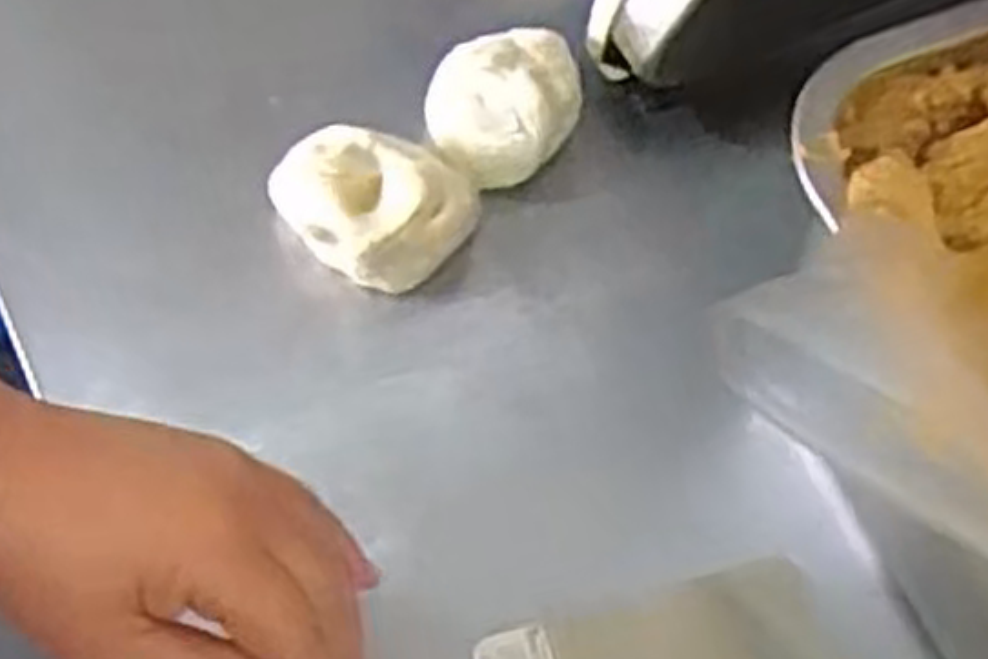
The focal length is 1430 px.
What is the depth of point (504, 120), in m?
0.60
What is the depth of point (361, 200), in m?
0.58
